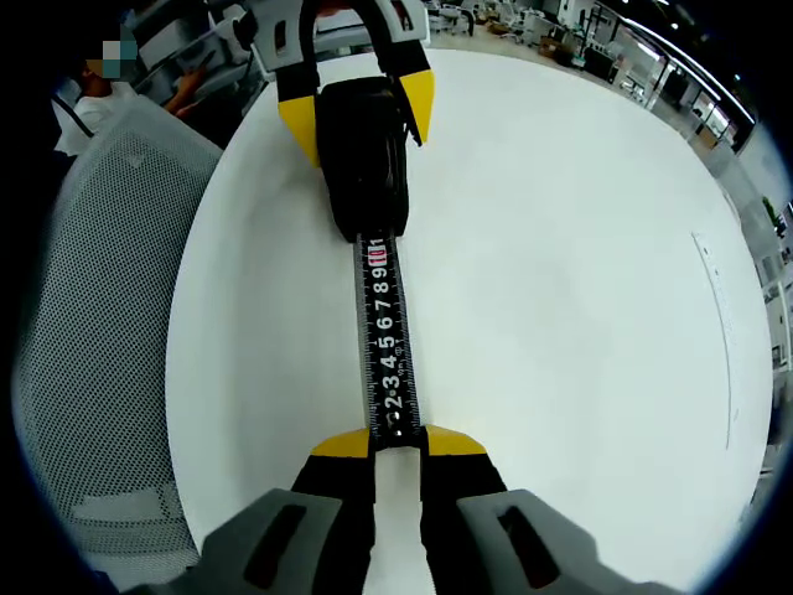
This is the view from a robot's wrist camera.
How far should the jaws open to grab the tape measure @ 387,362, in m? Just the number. 0.024
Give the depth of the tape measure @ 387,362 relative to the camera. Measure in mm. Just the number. 127
